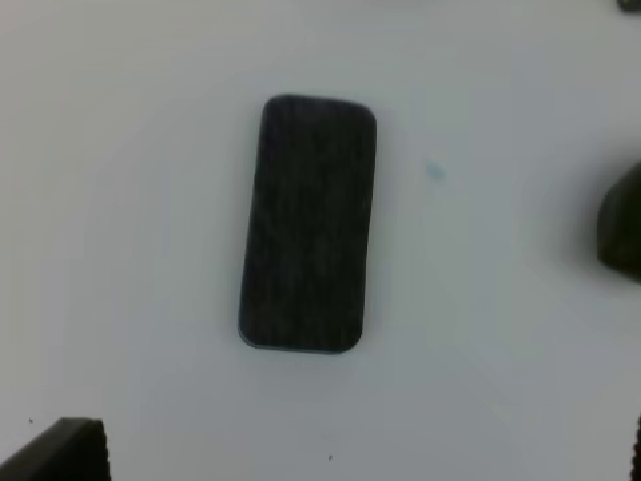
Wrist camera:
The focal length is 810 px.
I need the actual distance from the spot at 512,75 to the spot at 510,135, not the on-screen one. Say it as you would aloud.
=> three centimetres
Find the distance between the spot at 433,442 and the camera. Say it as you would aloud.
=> thirty-five centimetres
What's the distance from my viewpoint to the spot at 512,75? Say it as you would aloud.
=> thirty-nine centimetres
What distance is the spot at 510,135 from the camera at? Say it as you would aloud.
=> thirty-eight centimetres
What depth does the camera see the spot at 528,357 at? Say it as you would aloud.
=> thirty-six centimetres
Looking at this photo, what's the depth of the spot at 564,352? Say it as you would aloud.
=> thirty-seven centimetres
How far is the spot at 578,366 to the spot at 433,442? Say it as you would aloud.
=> eight centimetres
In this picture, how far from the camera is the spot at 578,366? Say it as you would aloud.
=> thirty-seven centimetres
